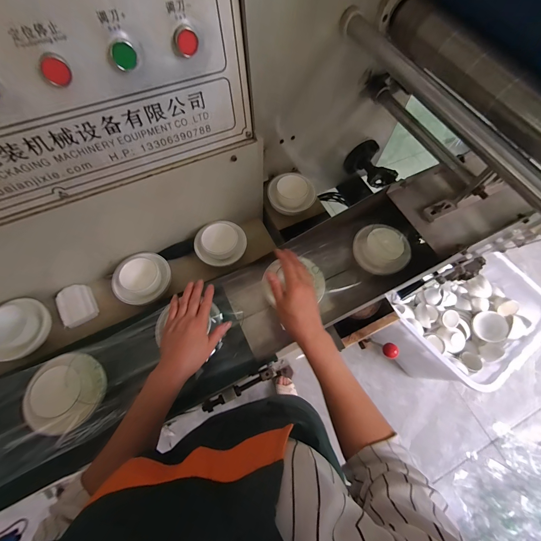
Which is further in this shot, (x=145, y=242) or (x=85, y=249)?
(x=145, y=242)

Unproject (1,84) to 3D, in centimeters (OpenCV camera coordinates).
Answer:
(-29.2, -20.2, 28.6)

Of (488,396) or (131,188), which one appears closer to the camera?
(131,188)

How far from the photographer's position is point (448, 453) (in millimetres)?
1146

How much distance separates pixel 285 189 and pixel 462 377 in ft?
2.923

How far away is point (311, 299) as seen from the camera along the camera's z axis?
15.80 inches

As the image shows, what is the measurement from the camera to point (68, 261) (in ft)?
1.766

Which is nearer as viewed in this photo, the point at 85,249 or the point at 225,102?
the point at 225,102

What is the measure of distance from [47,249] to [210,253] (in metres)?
0.291

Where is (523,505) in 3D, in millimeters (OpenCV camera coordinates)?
(1009, 937, 1048)

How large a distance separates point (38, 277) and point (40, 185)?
0.827 feet

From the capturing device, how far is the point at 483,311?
105.6 cm

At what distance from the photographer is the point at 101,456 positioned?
1.152ft

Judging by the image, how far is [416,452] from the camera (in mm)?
1160

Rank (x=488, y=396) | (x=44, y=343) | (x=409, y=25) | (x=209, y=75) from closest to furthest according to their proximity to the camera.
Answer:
1. (x=209, y=75)
2. (x=409, y=25)
3. (x=44, y=343)
4. (x=488, y=396)

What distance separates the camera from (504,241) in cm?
61.7

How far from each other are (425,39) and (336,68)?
0.156 metres

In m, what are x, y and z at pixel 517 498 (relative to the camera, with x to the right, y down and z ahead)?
(0.965, 0.892, 1.028)

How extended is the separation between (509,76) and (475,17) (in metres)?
0.112

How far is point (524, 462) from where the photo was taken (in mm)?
1114

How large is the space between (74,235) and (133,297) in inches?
5.99

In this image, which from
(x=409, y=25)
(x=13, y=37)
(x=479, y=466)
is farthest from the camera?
(x=479, y=466)

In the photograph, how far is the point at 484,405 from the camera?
4.043 feet
